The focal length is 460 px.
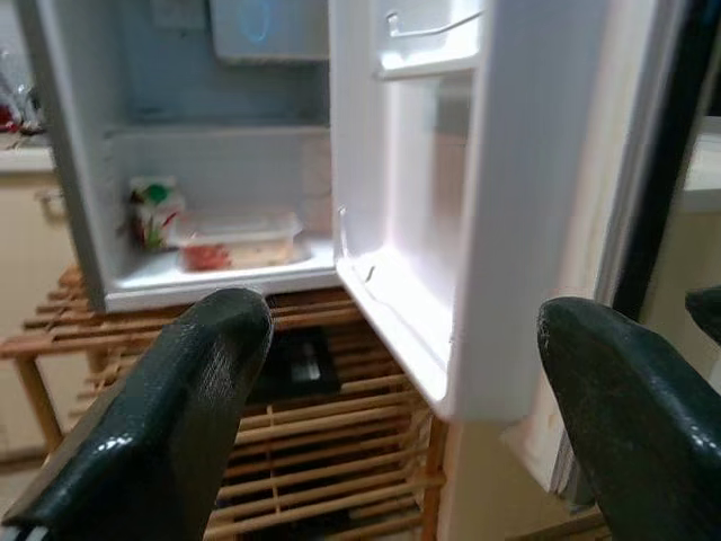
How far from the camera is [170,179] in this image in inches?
27.77

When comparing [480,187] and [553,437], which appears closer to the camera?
[480,187]

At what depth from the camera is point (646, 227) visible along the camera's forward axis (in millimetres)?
245

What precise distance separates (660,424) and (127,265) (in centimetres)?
70.1

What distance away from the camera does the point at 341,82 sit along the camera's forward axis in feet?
1.685

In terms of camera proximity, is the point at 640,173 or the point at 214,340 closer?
the point at 214,340

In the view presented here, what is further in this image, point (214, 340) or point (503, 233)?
point (503, 233)

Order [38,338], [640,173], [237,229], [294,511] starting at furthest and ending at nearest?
[294,511] > [237,229] > [38,338] > [640,173]

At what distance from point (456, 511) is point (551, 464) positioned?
2.152 feet

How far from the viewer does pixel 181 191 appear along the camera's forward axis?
2.377ft

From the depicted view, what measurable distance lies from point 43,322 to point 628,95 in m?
0.685

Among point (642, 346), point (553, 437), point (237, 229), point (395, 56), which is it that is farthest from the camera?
point (237, 229)

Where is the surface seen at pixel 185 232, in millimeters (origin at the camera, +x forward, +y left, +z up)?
(652, 258, 56)

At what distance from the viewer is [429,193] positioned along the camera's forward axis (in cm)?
49.4

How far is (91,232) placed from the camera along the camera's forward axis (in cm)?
57.0

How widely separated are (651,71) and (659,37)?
0.048 ft

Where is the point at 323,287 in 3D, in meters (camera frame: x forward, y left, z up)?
(0.703, 0.064, -0.025)

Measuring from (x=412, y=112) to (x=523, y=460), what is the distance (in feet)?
1.198

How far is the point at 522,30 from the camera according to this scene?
0.726 ft

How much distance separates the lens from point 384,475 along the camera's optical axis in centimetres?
87.2

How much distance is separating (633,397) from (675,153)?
214 millimetres

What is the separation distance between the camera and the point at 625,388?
0.232 ft

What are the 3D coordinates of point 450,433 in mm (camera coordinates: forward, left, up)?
(841, -155, -297)
